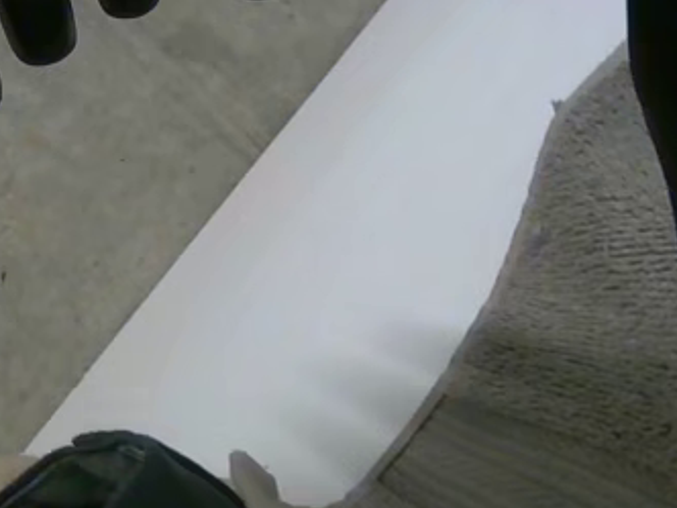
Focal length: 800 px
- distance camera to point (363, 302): 37 centimeters
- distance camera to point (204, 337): 49 centimeters
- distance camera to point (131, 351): 59 centimeters
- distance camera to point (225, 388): 41 centimeters
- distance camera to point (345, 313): 37 centimeters
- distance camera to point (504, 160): 36 centimeters
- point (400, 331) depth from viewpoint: 33 centimeters
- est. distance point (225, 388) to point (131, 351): 20 centimeters
